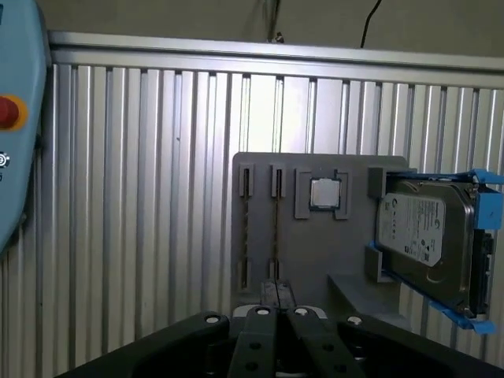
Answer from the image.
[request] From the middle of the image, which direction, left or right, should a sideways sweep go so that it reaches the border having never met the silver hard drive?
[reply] Left.
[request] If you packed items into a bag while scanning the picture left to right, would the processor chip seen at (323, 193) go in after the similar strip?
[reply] Yes.
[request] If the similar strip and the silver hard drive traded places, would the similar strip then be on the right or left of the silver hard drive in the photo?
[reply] Right.
